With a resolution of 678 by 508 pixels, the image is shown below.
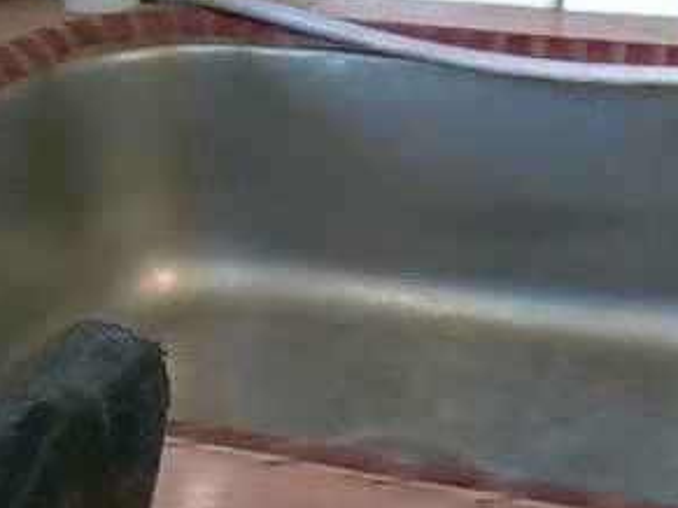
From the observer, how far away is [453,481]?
163 mm

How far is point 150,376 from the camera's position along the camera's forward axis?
93 millimetres

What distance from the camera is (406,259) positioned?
0.51 m

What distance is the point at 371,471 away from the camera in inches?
6.48

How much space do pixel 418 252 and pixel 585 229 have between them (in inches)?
3.55

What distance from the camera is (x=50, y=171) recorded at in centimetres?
45.6

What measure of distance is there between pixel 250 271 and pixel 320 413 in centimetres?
10.8

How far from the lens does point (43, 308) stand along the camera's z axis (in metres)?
0.46

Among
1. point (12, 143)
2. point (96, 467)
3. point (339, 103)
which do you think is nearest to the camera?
point (96, 467)

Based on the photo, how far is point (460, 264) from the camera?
500 mm

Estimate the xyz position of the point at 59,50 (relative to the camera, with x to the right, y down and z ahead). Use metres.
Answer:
(-0.134, -0.098, 0.465)

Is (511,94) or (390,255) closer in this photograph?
(511,94)

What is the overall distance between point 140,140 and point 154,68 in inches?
1.47

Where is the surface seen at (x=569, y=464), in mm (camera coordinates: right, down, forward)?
(105, 96, 417)

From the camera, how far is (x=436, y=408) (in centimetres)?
45.4

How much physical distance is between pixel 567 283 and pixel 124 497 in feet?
1.39

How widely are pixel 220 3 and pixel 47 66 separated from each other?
9.8cm

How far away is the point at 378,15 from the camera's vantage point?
1.667 ft

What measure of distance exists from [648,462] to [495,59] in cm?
20.2

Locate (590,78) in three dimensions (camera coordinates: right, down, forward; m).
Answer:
(0.117, -0.081, 0.431)

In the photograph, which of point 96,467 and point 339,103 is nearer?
point 96,467

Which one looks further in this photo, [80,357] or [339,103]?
[339,103]

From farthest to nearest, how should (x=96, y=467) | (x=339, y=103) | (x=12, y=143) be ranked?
(x=339, y=103) → (x=12, y=143) → (x=96, y=467)
